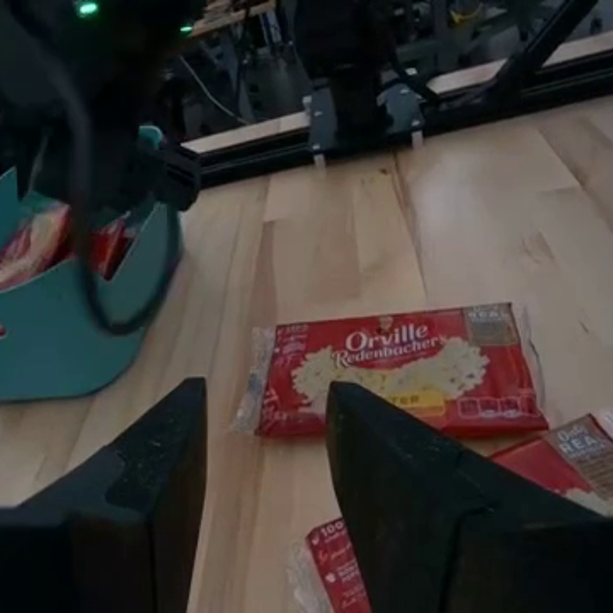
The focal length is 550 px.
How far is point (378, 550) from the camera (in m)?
0.080
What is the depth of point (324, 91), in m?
0.728
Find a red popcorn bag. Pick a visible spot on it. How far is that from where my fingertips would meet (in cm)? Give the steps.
Where the fingertips would meet: pixel (276, 408), depth ≈ 11.0 cm
Red popcorn bag: pixel (443, 358), depth ≈ 33.5 cm
Forward = object depth - fingertip depth = 33.5 - 11.0 = 22.5 cm
Right of the fingertips ≈ 12.3 cm
Down from the fingertips ≈ 0.9 cm
Distance = √(forward² + right² + down²) = √(22.5² + 12.3² + 0.9²) = 25.7 cm
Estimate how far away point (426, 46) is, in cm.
280.1
